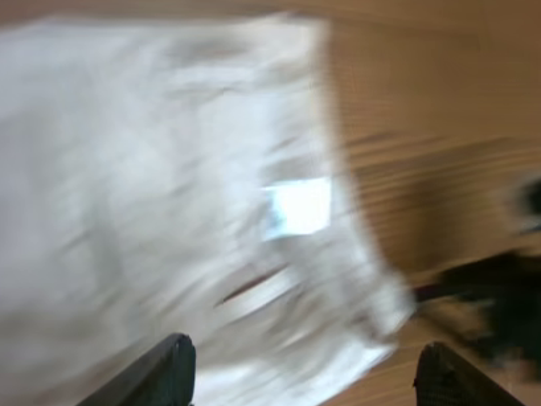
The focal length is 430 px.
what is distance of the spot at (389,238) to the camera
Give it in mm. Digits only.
361
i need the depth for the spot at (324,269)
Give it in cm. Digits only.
33.7
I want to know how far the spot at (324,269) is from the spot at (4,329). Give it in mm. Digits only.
210
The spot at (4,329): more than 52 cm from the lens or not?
No
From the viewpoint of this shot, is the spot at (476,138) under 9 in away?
No
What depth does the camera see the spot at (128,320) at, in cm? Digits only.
28.0
